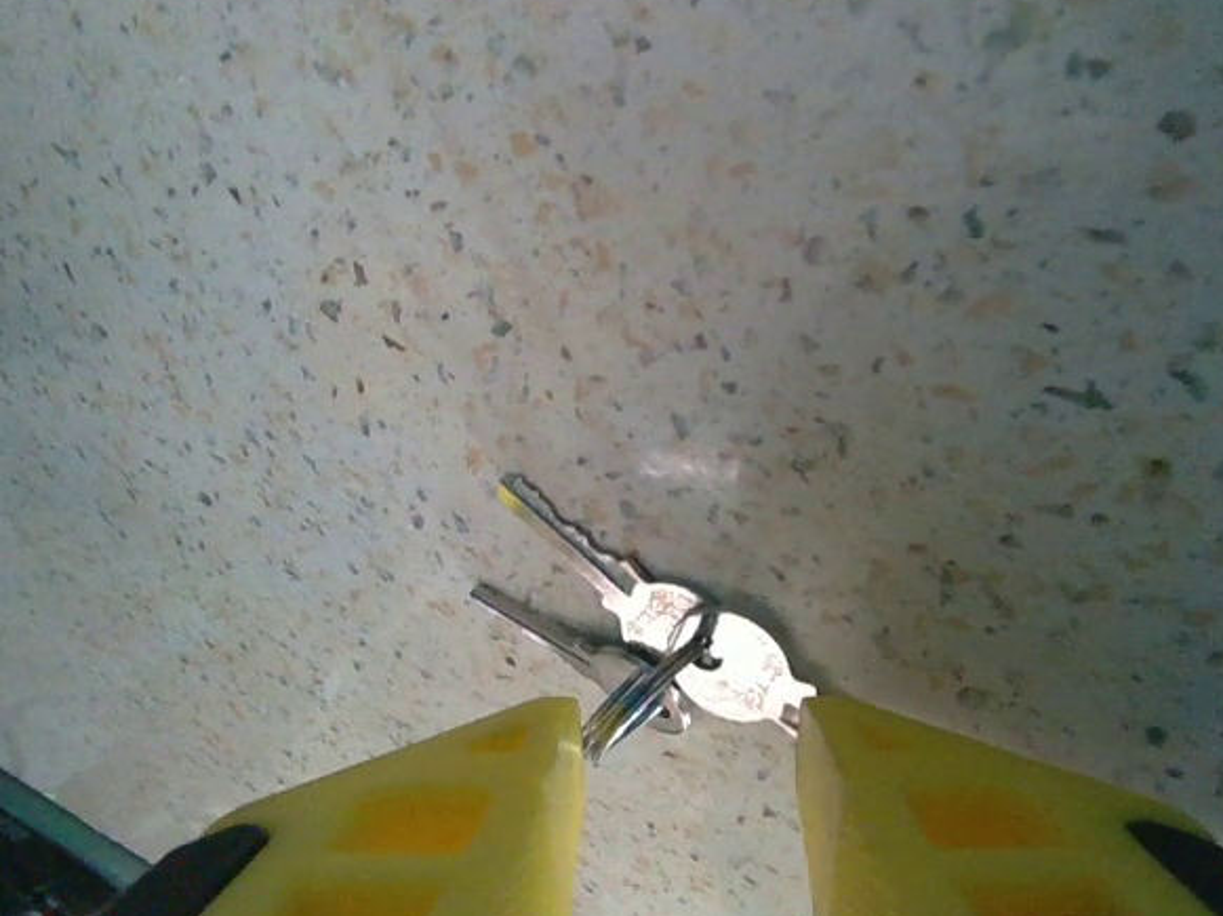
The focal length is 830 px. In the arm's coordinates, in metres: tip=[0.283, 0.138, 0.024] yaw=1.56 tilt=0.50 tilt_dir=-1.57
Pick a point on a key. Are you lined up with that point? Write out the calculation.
Key: pixel (605, 664)
Going straight down, the gripper lands at: (747, 653)
Offset right in the picture: about -0.023 m
Offset up in the picture: about -0.010 m
Picture right, in the arm's axes = (cos(yaw), sin(yaw)) = (cos(1.56), sin(1.56)) = (0.011, 1.000)
Picture up, in the arm's axes = (-sin(yaw), cos(yaw)) = (-1.000, 0.011)
Move = offset right * picture right + offset up * picture up = -0.023 * (0.011, 1.000) + (-0.010) * (-1.000, 0.011) = (0.010, -0.023) m
Goal = tip + move = (0.283, 0.138) + (0.010, -0.023) = (0.293, 0.115) m
Distance to move = sqrt(0.010^2 + (-0.023)^2) = 0.025 m
Lined up (within 0.02 m)? 0.025 >= 0.02, so no
